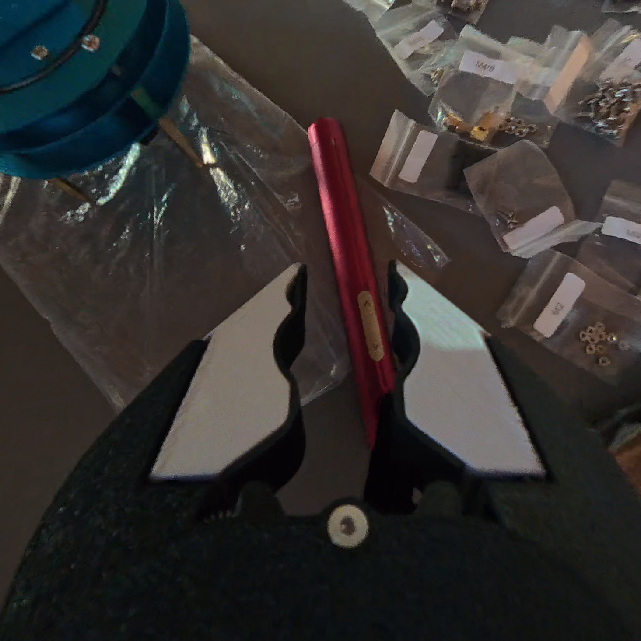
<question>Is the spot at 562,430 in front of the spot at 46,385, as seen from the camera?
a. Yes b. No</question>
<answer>a.</answer>
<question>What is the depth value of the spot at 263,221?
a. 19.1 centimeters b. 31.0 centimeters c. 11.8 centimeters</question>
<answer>a.</answer>
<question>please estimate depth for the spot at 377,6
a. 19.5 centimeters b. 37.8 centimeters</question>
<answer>a.</answer>
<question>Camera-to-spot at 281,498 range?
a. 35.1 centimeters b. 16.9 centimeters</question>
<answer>b.</answer>
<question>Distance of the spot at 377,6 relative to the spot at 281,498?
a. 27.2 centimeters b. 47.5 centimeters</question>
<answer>a.</answer>
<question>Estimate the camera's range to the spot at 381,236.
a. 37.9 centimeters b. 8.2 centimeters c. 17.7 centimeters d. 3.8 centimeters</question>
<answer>c.</answer>
